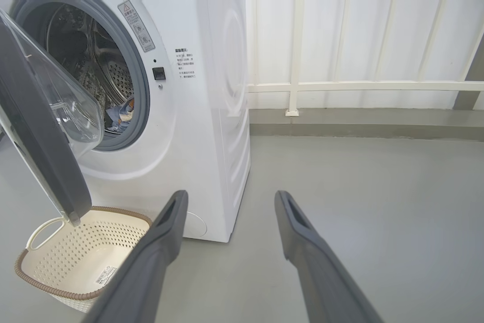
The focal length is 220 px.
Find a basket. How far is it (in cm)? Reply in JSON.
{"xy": [85, 242], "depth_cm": 59.7}
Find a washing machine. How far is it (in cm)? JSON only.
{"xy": [206, 134], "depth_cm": 41.1}
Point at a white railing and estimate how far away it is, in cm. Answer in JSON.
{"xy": [341, 85], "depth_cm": 102.0}
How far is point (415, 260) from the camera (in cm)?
48.8
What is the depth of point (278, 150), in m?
1.01
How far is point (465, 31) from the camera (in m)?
0.84
